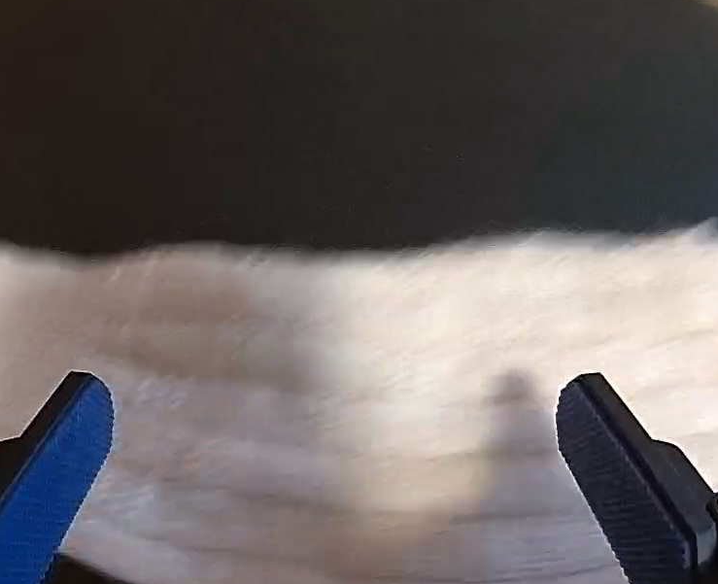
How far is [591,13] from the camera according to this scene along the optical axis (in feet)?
0.97

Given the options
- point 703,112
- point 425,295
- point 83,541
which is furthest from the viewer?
point 703,112

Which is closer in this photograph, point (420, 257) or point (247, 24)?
point (420, 257)

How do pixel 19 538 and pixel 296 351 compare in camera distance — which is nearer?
pixel 19 538

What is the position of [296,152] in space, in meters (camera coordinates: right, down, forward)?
(-0.026, -0.058, 0.244)

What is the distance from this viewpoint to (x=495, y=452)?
165 mm

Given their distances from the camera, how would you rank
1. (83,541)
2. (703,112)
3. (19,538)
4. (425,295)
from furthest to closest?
(703,112), (425,295), (83,541), (19,538)

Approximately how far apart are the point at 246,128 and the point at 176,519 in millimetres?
168

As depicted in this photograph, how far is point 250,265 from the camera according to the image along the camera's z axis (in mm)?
207

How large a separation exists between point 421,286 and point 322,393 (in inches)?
1.93

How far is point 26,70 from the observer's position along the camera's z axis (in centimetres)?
28.6

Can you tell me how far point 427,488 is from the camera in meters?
0.16

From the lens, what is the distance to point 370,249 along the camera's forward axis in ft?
0.68

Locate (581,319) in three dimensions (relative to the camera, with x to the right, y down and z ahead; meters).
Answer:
(0.073, 0.010, 0.186)

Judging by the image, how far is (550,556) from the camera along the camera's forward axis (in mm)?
148

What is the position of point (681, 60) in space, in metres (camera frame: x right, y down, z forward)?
(0.179, -0.120, 0.275)

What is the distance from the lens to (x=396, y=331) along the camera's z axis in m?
0.19

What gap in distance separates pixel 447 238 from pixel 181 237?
99 mm

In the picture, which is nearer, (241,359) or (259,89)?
(241,359)

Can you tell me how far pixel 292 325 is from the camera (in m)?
0.19

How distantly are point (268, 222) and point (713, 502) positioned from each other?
0.591ft

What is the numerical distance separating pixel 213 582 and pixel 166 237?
0.13m

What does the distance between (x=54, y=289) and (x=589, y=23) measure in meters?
0.30
